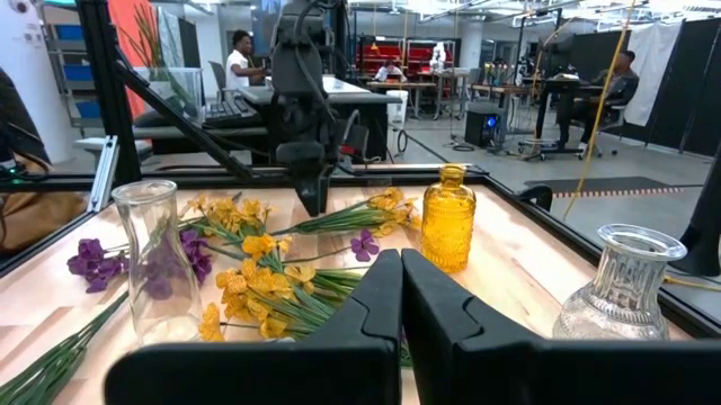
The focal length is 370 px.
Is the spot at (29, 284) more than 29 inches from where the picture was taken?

no

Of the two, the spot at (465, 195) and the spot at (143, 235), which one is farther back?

the spot at (465, 195)

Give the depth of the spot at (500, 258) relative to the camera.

approx. 19.3 inches

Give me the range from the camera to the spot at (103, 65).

approx. 24.9 inches

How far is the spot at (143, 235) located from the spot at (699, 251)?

approx. 126.9 inches

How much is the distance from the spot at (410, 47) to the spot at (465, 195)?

approx. 180.4 inches

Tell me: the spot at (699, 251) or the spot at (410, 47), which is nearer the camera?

the spot at (699, 251)

